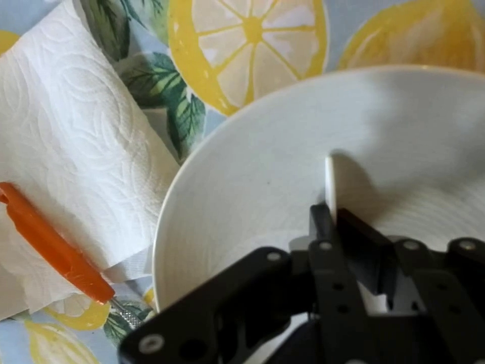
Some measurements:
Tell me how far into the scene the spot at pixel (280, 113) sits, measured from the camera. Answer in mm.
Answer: Around 154 mm
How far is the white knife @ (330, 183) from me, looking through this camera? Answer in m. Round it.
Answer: Around 0.16 m
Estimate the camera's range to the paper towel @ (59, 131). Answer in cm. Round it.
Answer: Around 22 cm
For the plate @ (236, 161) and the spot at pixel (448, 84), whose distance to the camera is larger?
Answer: The plate @ (236, 161)
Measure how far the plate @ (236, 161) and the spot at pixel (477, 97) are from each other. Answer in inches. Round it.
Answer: Around 4 in
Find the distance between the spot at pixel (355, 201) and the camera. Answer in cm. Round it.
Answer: Around 17 cm
